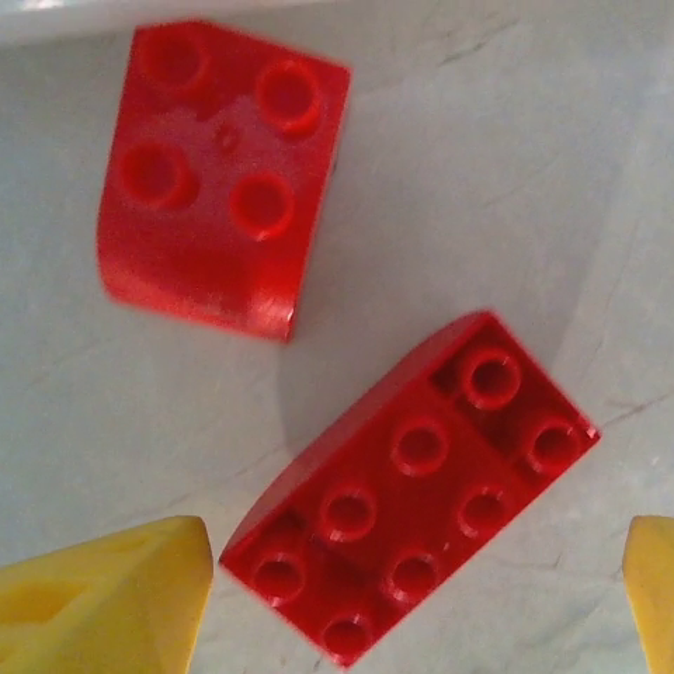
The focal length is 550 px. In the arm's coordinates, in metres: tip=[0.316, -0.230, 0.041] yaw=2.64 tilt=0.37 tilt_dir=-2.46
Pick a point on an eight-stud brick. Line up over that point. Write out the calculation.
Eight-stud brick: pixel (416, 485)
Where the gripper would land: (416, 542)
Gap right in the picture: about 0.000 m
Gap up in the picture: about 0.010 m
Picture right, in the arm's axes = (cos(yaw), sin(yaw)) = (cos(2.64), sin(2.64)) = (-0.877, 0.481)
Picture up, in the arm's axes = (-sin(yaw), cos(yaw)) = (-0.481, -0.877)
Move = gap right * picture right + gap up * picture up = 0.000 * (-0.877, 0.481) + 0.010 * (-0.481, -0.877) = (-0.005, -0.009) m
Goal = tip + move = (0.316, -0.230) + (-0.005, -0.009) = (0.311, -0.239) m
Length of the move = sqrt((-0.005)^2 + (-0.009)^2) = 0.010 m
Lined up already (within 0.02 m)? 0.010 < 0.02, so yes
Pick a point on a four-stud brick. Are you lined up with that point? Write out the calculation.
Four-stud brick: pixel (226, 174)
Where the gripper would land: (416, 542)
Gap right in the picture: about -0.028 m
Gap up in the picture: about 0.060 m
Picture right, in the arm's axes = (cos(yaw), sin(yaw)) = (cos(2.64), sin(2.64)) = (-0.877, 0.481)
Picture up, in the arm's axes = (-sin(yaw), cos(yaw)) = (-0.481, -0.877)
Move = gap right * picture right + gap up * picture up = -0.028 * (-0.877, 0.481) + 0.060 * (-0.481, -0.877) = (-0.004, -0.066) m
Goal = tip + move = (0.316, -0.230) + (-0.004, -0.066) = (0.312, -0.296) m
Length of the move = sqrt((-0.004)^2 + (-0.066)^2) = 0.066 m
Lined up (within 0.02 m)? 0.066 >= 0.02, so no
